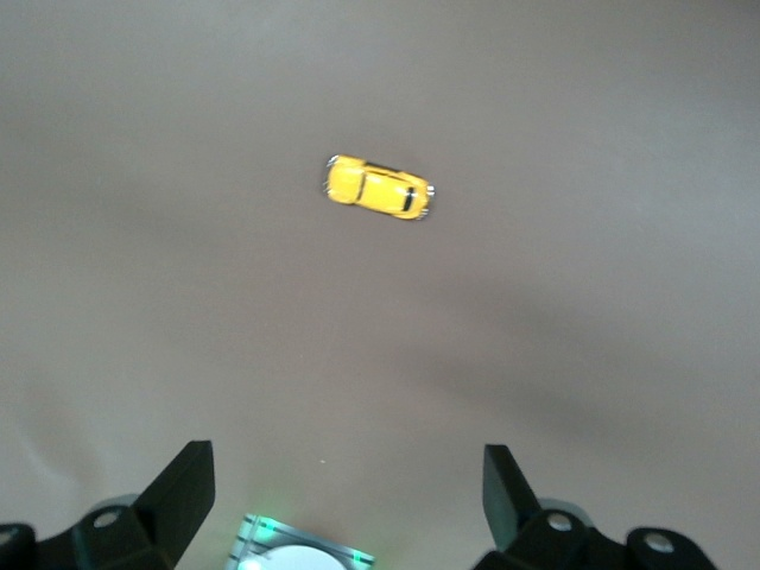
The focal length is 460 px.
[request] What's the fingertip-to-target distance if the target is the car seen at (378, 188) in m?
[reply] 0.339
